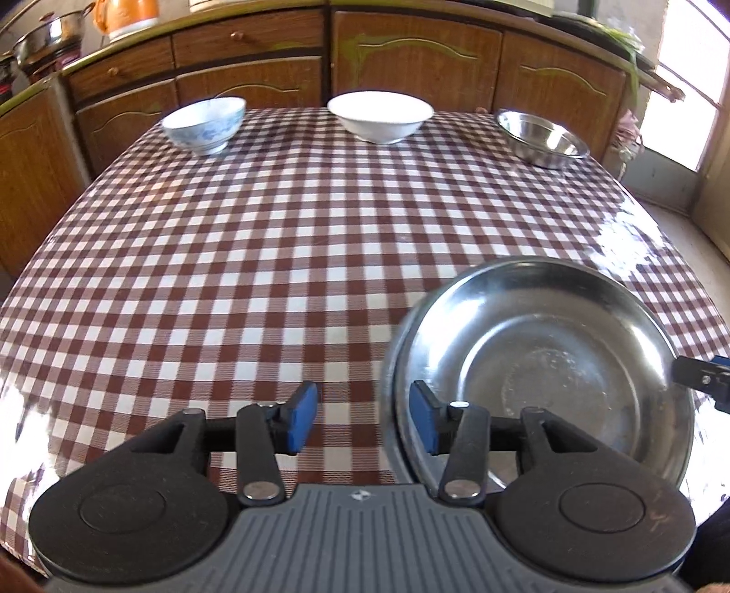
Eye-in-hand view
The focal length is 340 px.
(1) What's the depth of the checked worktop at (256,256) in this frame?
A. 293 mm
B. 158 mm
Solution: A.
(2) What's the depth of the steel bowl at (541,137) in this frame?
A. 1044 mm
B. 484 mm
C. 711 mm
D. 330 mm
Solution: B.
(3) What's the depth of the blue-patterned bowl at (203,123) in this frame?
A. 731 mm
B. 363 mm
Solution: B.
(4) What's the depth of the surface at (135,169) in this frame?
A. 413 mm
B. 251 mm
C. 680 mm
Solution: A.
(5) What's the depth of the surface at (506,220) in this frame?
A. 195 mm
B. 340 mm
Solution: B.
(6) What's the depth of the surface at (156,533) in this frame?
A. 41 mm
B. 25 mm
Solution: A.
